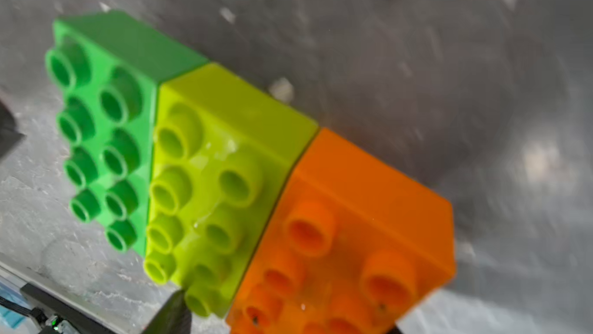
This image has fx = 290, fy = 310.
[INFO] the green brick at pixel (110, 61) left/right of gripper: left
